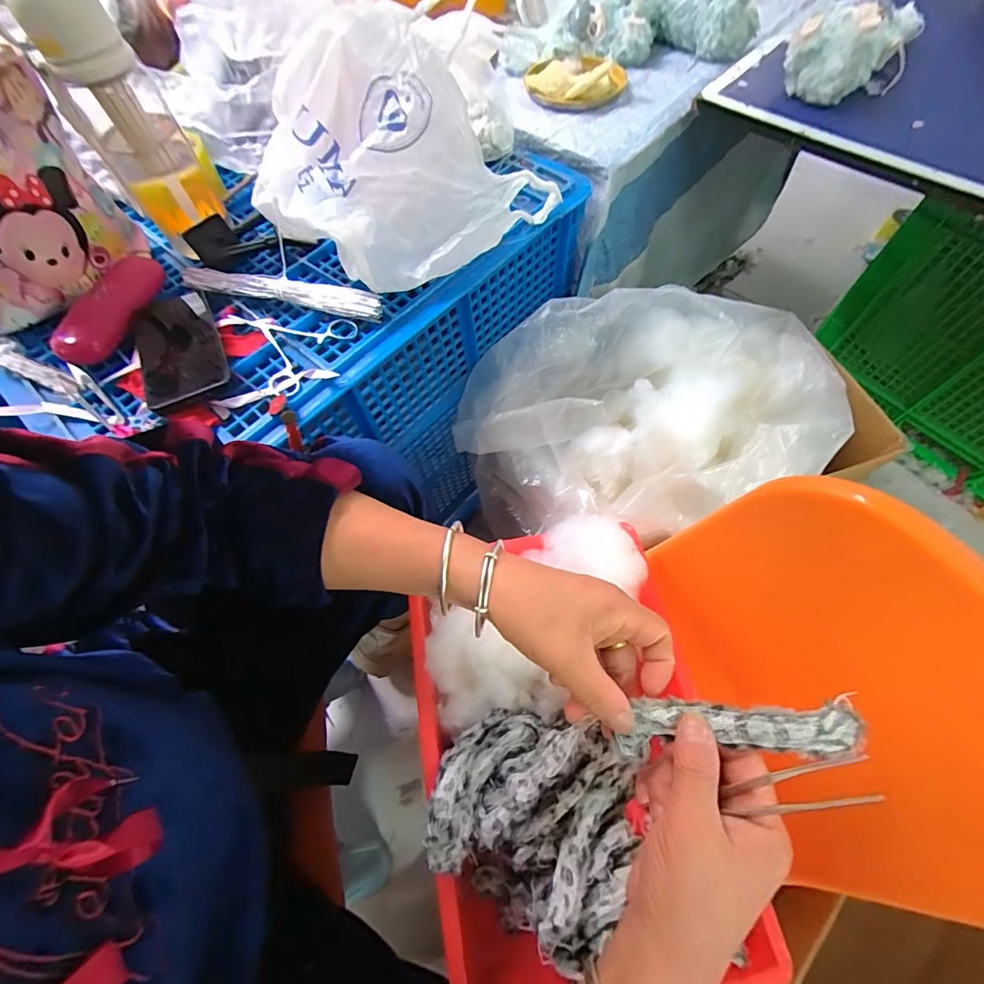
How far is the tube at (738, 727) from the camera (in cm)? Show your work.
Opposite edges: (612, 738), (864, 734)
Actual size parallel to the image plane ~ 14.7 cm
Size in the image = sqrt((864 - 612)**2 + (738 - 734)**2) = 252 px
Focal length ~ 440 px
Depth = focal length * actual size / size in the image = 440 * 14.7 / 252 = 25.7 cm
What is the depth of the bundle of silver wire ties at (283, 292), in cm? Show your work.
Opposite edges: (182, 272), (382, 309)
Actual size parallel to the image plane ~ 23.0 cm
Size in the image = sqrt((382 - 182)**2 + (309 - 272)**2) = 203 px
Depth = focal length * actual size / size in the image = 440 * 23.0 / 203 = 49.9 cm
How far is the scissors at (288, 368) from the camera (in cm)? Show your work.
Opposite edges: (218, 324), (357, 332)
Actual size parallel to the image plane ~ 15.3 cm
Size in the image = sqrt((357 - 218)**2 + (332 - 324)**2) = 139 px
Depth = focal length * actual size / size in the image = 440 * 15.3 / 139 = 48.4 cm
